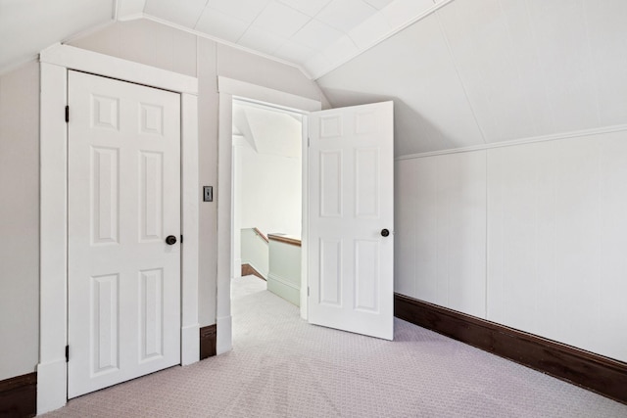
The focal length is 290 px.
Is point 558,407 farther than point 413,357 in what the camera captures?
No

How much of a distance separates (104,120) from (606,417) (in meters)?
3.28

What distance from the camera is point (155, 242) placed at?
196 cm

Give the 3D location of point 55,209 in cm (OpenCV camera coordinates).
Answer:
(-146, 0, 164)

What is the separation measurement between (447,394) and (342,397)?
0.63 meters

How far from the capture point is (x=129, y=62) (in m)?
1.85

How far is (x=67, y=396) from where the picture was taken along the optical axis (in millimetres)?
1670

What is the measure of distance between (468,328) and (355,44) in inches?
96.3

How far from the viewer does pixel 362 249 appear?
2.55 meters

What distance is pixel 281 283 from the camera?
142 inches

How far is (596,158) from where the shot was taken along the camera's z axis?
1.79 m

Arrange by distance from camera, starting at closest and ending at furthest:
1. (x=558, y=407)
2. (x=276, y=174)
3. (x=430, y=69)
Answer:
1. (x=558, y=407)
2. (x=430, y=69)
3. (x=276, y=174)

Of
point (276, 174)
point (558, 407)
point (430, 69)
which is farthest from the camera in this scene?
point (276, 174)

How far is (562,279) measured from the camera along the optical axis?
76.2 inches

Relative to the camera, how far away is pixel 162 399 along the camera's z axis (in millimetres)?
1695

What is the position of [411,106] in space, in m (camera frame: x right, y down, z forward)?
(0.83, -0.86, 2.44)

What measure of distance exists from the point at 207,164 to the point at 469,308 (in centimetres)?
241

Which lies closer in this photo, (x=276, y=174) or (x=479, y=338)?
(x=479, y=338)

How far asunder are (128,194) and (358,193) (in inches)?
67.7

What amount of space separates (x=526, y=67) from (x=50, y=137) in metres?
2.77

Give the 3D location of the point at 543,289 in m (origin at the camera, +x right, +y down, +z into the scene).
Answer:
(1.60, 0.56, 2.02)

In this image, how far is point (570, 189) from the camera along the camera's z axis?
1891mm
